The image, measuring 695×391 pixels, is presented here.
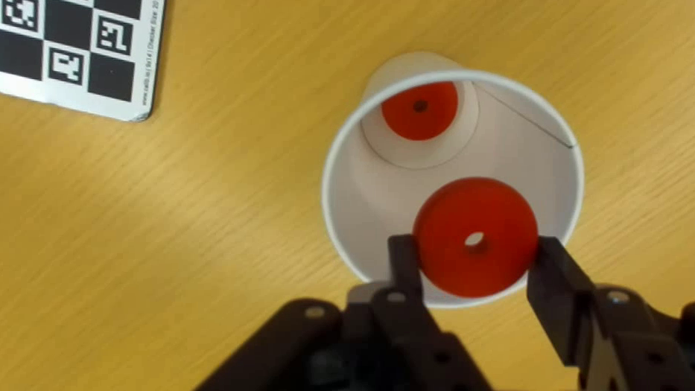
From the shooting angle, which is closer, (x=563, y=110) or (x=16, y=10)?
(x=16, y=10)

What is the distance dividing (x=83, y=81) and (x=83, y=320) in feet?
0.502

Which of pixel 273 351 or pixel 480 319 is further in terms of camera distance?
pixel 480 319

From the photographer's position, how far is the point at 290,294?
33.2 centimetres

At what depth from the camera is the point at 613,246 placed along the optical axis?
1.040 ft

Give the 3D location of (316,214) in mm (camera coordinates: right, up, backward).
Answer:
(-17, -11, -308)

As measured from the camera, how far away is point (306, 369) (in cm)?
10.8

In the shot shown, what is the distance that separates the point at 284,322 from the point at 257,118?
0.184 meters

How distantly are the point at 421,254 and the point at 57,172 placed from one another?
22.5 centimetres

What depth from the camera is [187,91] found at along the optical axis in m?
0.278

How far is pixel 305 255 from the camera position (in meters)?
0.320

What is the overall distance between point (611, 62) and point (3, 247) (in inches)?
13.55

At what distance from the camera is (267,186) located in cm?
30.1

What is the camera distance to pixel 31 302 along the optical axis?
334 millimetres

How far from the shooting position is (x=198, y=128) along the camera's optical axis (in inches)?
11.28

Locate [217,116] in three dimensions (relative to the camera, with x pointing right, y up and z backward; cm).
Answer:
(-6.6, 4.0, -28.4)

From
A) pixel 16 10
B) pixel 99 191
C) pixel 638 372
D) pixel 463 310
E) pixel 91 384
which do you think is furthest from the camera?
pixel 91 384
